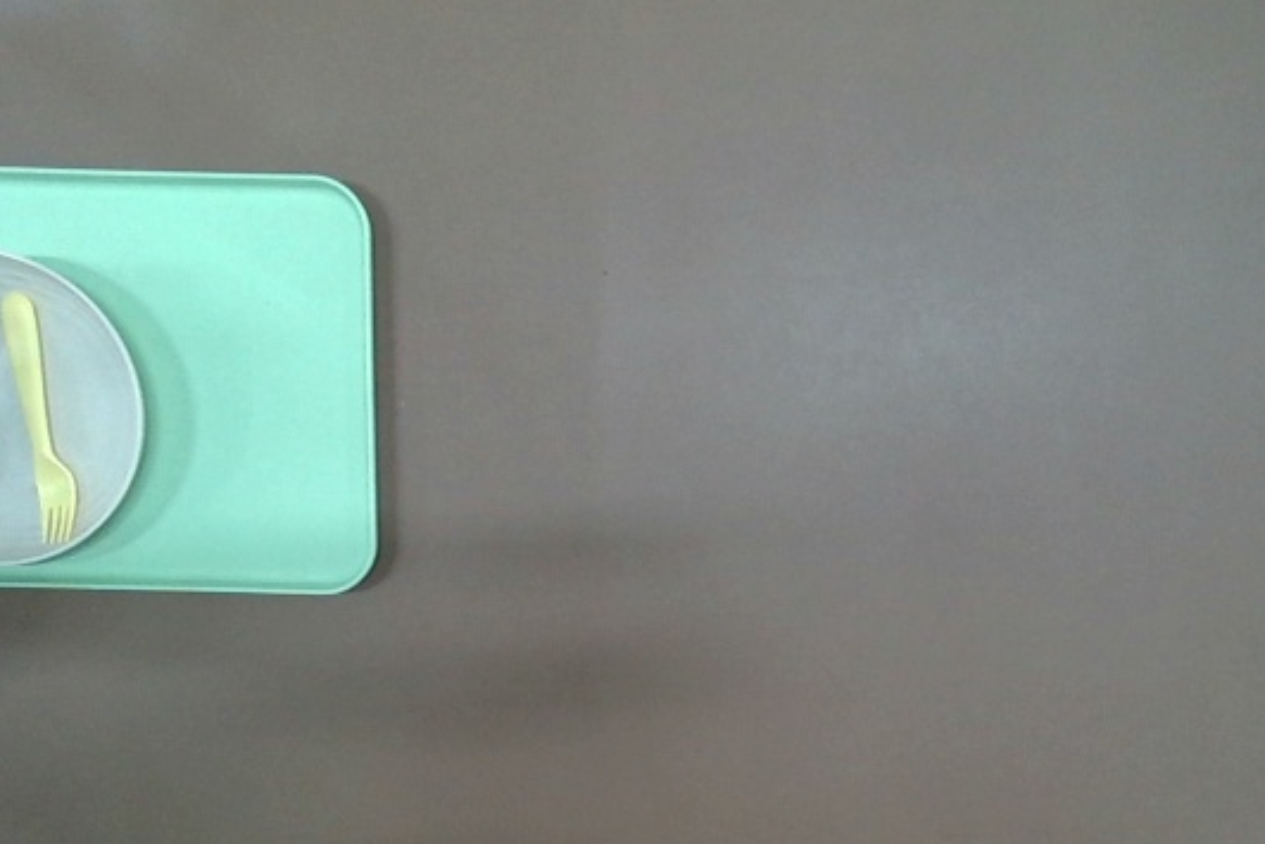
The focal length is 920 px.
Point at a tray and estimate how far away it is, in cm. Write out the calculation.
Position in the image: (234, 288)
Edge pixels: (167, 174), (167, 588)
Apparent size = 588 - 174 = 414 px
Actual size ≈ 26.5 cm
Depth = focal length · actual size / apparent size = 920 · 26.5 / 414 = 58.9 cm
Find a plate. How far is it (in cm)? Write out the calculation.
Position in the image: (86, 362)
Edge pixels: (51, 272), (51, 557)
Apparent size = 557 - 272 = 285 px
Actual size ≈ 18.2 cm
Depth = focal length · actual size / apparent size = 920 · 18.2 / 285 = 58.8 cm
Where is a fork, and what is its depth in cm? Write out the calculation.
Position in the image: (17, 312)
Edge pixels: (18, 294), (65, 539)
Apparent size = √((65 - 18)² + (539 - 294)²) = 249 px
Actual size ≈ 15.7 cm
Depth = focal length · actual size / apparent size = 920 · 15.7 / 249 = 58.0 cm
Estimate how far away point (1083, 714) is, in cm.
61.8
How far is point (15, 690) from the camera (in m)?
0.617
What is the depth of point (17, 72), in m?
0.570
